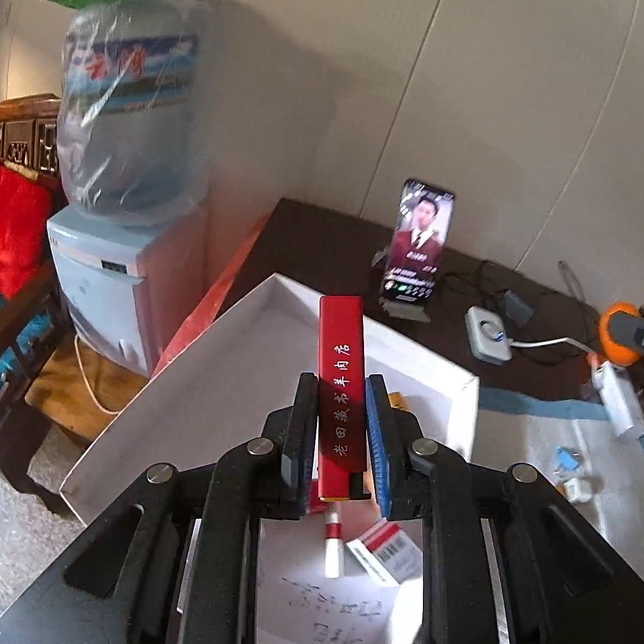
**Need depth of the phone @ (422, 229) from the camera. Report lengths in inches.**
The phone @ (422, 229) sits about 16.2 inches away.

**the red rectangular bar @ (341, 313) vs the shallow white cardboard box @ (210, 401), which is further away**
It would be the shallow white cardboard box.

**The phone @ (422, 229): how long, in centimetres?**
16.0 centimetres.

